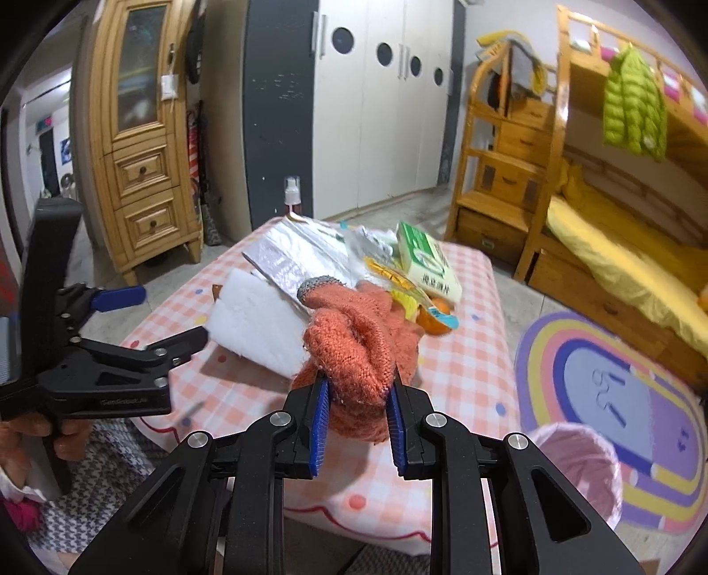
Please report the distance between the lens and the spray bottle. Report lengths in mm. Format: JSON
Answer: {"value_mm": 505}
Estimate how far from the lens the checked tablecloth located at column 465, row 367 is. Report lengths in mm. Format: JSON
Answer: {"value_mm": 260}
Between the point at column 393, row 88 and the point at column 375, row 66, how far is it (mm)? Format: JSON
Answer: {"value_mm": 233}
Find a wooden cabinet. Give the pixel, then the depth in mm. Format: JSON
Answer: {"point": [146, 155], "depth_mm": 741}
